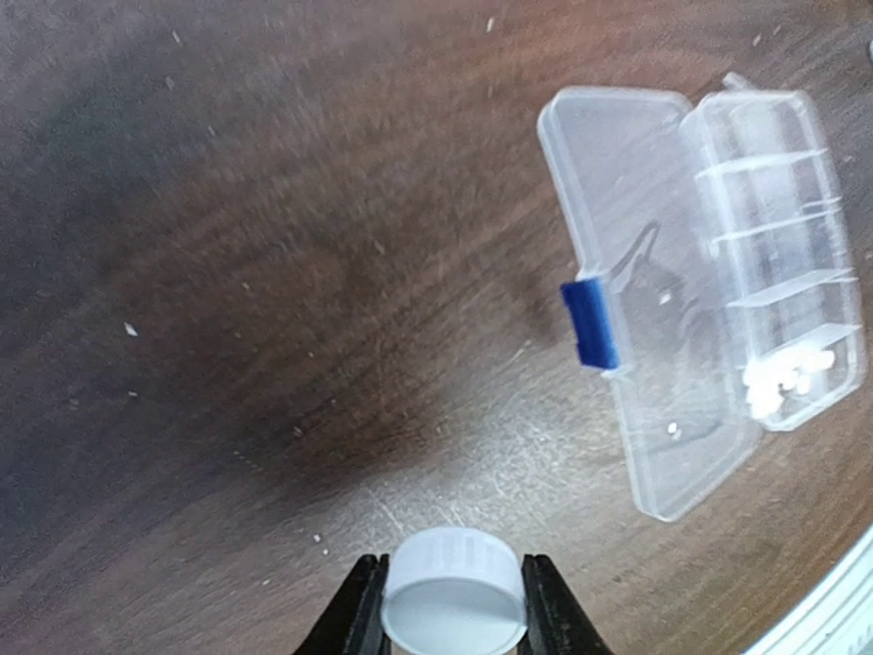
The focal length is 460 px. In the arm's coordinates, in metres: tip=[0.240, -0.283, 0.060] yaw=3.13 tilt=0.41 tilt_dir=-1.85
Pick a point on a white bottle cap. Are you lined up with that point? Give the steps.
White bottle cap: at (453, 601)
Going straight down, the gripper lands at: (453, 579)
Offset right in the image ≈ -0.002 m
Offset up in the image ≈ 0.006 m (measured parallel to the ground, though from here the point appears below the landing spot)
Image right, in the arm's axes = (cos(yaw), sin(yaw)) = (cos(3.13), sin(3.13)) = (-1.000, 0.012)
Image up, in the arm's axes = (-sin(yaw), cos(yaw)) = (-0.012, -1.000)
Move = offset right × image right + offset up × image up = -0.002 × (-1.000, 0.012) + 0.006 × (-0.012, -1.000) = (0.002, -0.006) m
Target = tip + move = (0.240, -0.283) + (0.002, -0.006) = (0.242, -0.289) m
Distance to move = √(0.002² + (-0.006)²) = 0.006 m
Lined up (within 0.02 m)? 0.006 < 0.02, so yes
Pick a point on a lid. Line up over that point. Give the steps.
Lid: at (622, 163)
Going straight down, the gripper lands at: (453, 579)
Offset right in the image ≈ 0.063 m
Offset up in the image ≈ 0.113 m
Image right, in the arm's axes = (cos(yaw), sin(yaw)) = (cos(3.13), sin(3.13)) = (-1.000, 0.012)
Image up, in the arm's axes = (-sin(yaw), cos(yaw)) = (-0.012, -1.000)
Move = offset right × image right + offset up × image up = 0.063 × (-1.000, 0.012) + 0.113 × (-0.012, -1.000) = (-0.064, -0.112) m
Target = tip + move = (0.240, -0.283) + (-0.064, -0.112) = (0.176, -0.395) m
Distance to move = √((-0.064)² + (-0.112)²) = 0.129 m
Lined up before the move (within 0.02 m)? 0.129 ≥ 0.02, so no
